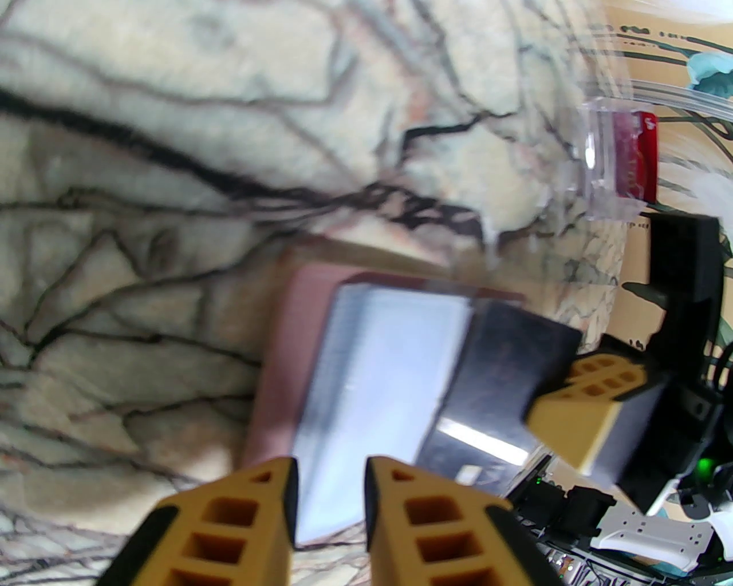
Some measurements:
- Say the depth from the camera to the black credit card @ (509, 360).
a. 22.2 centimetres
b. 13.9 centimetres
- b.
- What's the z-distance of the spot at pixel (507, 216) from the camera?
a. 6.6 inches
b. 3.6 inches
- a.
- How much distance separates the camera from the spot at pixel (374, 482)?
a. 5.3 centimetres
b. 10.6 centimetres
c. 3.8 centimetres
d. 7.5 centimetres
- d.
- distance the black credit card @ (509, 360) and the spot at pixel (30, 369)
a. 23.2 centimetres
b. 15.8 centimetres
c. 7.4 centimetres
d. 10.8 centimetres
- b.
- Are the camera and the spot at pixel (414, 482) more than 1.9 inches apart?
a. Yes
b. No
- a.
